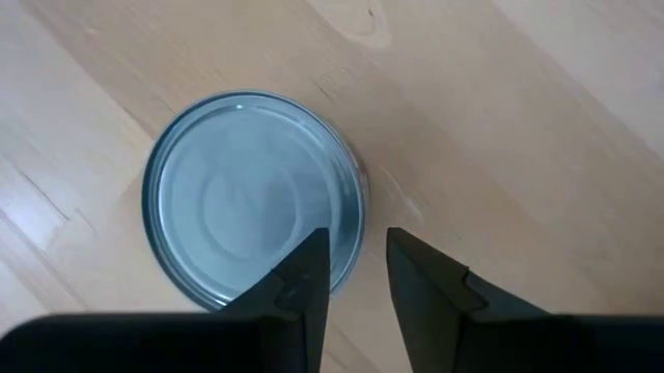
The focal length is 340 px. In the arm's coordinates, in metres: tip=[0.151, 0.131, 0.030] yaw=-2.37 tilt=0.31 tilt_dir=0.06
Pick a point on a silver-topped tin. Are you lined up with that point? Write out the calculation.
Silver-topped tin: pixel (252, 197)
Going straight down, the gripper lands at: (376, 210)
Gap right in the picture: about -0.047 m
Gap up in the picture: about 0.009 m
Picture right, in the arm's axes = (cos(yaw), sin(yaw)) = (cos(-2.37), sin(-2.37)) = (-0.717, -0.697)
Picture up, in the arm's axes = (-sin(yaw), cos(yaw)) = (0.697, -0.717)
Move = gap right * picture right + gap up * picture up = -0.047 * (-0.717, -0.697) + 0.009 * (0.697, -0.717) = (0.040, 0.026) m
Target = tip + move = (0.151, 0.131) + (0.040, 0.026) = (0.191, 0.157) m
Length of the move = sqrt(0.040^2 + 0.026^2) = 0.048 m
Lined up (within 0.02 m)? 0.048 >= 0.02, so no
